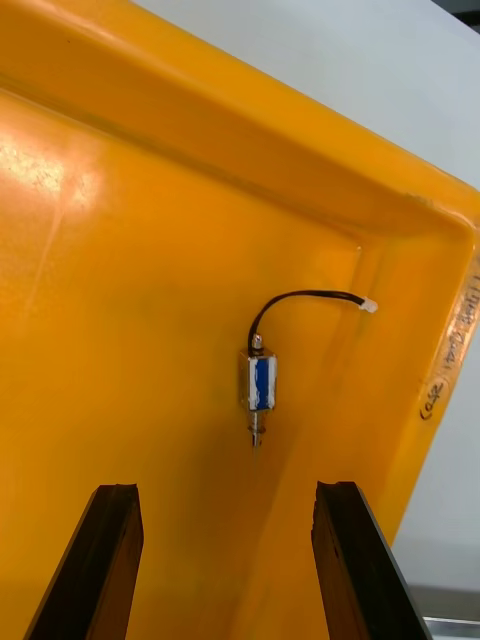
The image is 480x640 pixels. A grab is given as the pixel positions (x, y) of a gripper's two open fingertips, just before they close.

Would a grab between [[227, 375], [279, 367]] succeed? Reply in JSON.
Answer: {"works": true}

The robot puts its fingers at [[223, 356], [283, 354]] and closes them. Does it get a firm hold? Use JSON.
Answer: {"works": true}

